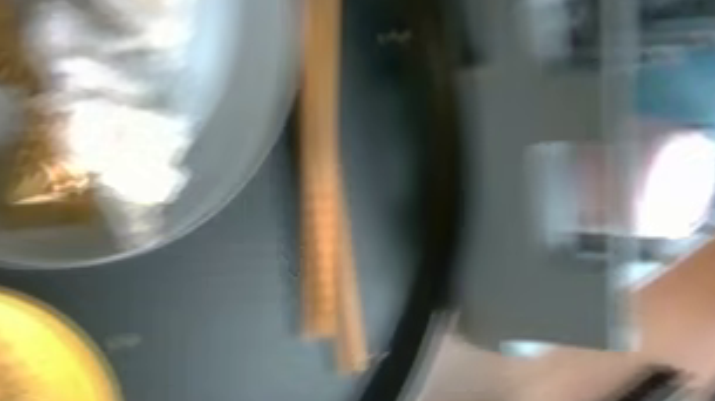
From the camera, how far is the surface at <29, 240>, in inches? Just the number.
10.4
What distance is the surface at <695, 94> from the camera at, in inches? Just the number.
18.0
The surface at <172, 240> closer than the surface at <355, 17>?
yes
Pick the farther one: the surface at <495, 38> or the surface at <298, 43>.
surface at <495, 38>
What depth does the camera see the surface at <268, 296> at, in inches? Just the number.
13.8
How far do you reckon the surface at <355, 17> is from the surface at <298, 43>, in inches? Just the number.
2.1
